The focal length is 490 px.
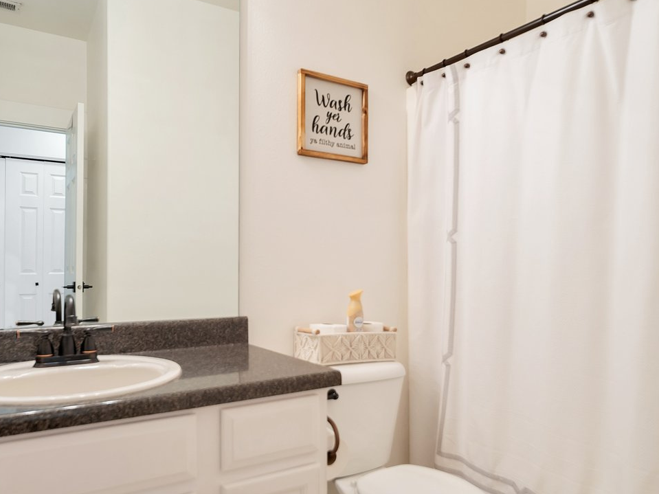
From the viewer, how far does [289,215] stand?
1812 mm

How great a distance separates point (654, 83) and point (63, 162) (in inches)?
64.8

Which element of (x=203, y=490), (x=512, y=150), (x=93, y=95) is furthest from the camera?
(x=512, y=150)

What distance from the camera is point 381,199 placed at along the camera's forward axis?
2.05m

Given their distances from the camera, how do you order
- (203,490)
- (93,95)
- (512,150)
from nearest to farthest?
(203,490)
(93,95)
(512,150)

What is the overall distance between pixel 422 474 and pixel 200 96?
4.63ft

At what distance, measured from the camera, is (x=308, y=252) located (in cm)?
185

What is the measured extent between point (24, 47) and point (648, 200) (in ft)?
5.79

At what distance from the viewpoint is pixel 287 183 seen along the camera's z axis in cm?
181

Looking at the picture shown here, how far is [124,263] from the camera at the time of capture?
1477 mm

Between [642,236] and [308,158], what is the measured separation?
1.09m

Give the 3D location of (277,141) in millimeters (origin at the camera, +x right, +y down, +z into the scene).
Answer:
(-194, -370, 1797)

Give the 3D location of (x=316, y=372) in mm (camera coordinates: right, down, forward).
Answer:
(-38, 314, 1206)

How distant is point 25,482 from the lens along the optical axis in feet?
2.73

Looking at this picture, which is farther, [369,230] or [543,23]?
[369,230]

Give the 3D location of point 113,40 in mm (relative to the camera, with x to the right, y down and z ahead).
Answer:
(-657, -613, 1512)

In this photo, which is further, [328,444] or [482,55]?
[482,55]

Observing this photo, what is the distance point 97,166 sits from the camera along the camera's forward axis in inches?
57.1

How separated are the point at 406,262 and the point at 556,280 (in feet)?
2.17

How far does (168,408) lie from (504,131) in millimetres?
1437

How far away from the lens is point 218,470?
106 centimetres

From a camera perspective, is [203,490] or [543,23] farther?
[543,23]

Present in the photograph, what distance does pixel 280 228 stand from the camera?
5.86ft
